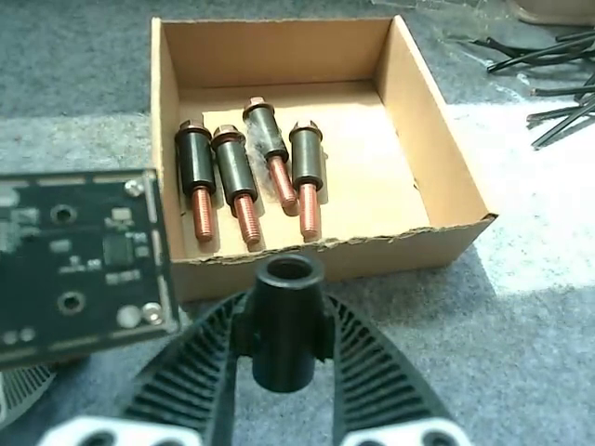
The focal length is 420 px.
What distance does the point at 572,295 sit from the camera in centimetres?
23.7

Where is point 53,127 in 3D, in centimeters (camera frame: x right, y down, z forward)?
(-15.4, -5.8, 25.5)

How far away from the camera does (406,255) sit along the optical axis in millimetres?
210

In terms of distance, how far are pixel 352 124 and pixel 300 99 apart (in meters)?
0.041

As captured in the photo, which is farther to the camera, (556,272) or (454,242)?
(556,272)

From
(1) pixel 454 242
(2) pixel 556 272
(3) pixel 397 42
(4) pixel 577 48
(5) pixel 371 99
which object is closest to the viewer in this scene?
(1) pixel 454 242

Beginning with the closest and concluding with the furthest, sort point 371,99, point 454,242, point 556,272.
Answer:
point 454,242 → point 556,272 → point 371,99

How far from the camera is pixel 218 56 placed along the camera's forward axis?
0.265 meters

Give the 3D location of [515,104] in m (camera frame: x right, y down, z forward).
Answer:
(0.156, -0.090, 0.318)

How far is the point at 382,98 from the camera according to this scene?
0.296 metres

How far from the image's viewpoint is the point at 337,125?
0.282 meters

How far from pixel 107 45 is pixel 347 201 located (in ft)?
0.678

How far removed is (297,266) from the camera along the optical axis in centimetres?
11.2

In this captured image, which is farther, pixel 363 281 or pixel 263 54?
pixel 263 54

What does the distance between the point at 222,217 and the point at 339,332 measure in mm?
145

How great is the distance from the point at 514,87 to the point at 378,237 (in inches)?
8.73

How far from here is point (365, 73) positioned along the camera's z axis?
0.302 metres

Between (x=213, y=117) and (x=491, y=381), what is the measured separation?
220 mm

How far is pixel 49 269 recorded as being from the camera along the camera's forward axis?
0.278ft

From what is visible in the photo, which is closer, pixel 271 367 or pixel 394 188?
pixel 271 367

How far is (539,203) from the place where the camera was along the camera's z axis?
0.885 ft

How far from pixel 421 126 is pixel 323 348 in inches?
7.00

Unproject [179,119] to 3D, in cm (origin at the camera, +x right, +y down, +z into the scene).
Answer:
(-8.2, -6.6, 26.7)
